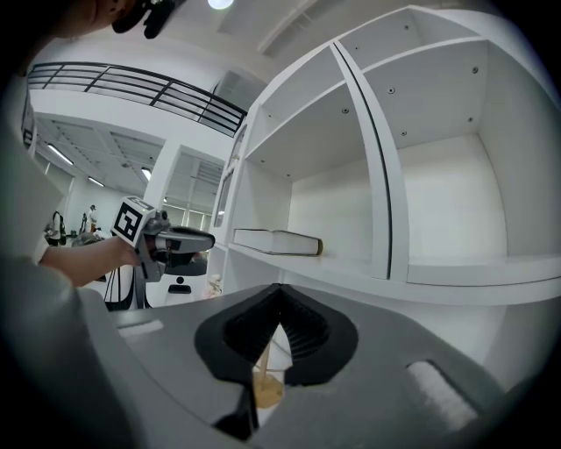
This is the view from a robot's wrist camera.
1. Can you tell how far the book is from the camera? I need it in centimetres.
Roughly 24.1 cm.
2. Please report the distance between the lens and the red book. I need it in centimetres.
I can't find the red book in this picture.
